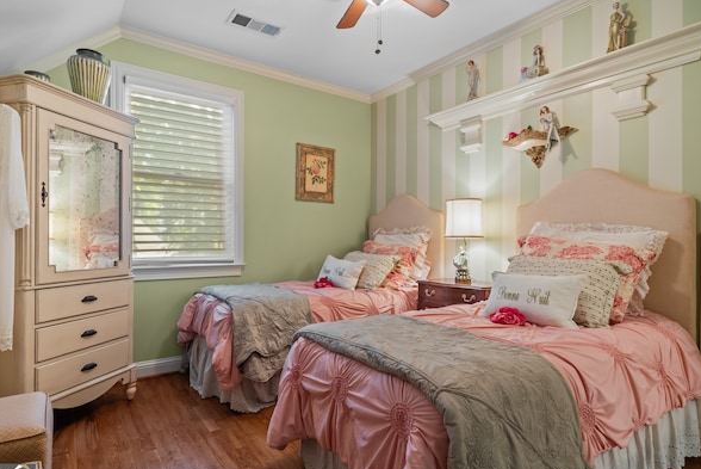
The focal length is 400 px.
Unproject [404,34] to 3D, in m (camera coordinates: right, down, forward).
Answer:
(0.43, -1.59, 3.14)

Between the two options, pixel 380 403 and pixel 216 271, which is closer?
pixel 380 403

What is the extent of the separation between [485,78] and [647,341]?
7.65 feet

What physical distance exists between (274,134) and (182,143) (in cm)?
86

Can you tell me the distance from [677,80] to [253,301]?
2827 millimetres

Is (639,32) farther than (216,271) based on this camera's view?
No

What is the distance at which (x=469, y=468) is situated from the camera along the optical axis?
1.04 m

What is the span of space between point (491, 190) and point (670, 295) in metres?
1.40

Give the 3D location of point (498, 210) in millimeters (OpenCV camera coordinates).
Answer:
(1190, -192, 3211)

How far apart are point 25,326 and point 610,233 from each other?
10.5 feet

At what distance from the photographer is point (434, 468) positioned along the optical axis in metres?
1.09

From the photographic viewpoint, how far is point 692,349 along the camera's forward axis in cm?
201

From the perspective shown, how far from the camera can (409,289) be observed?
337 centimetres

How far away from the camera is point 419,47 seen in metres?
3.36

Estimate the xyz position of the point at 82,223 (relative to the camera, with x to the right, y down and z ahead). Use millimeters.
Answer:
(-1624, -65, 2354)

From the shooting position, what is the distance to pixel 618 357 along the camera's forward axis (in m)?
1.59

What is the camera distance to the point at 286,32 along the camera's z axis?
3105 mm

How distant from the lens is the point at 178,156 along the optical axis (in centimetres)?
335

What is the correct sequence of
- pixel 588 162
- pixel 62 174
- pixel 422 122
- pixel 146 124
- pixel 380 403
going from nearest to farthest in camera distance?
pixel 380 403, pixel 62 174, pixel 588 162, pixel 146 124, pixel 422 122

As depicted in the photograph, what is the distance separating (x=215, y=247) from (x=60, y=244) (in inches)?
56.0

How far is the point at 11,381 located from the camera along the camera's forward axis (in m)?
1.95

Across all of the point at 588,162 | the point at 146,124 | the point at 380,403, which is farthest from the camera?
the point at 146,124

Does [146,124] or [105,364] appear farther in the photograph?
[146,124]
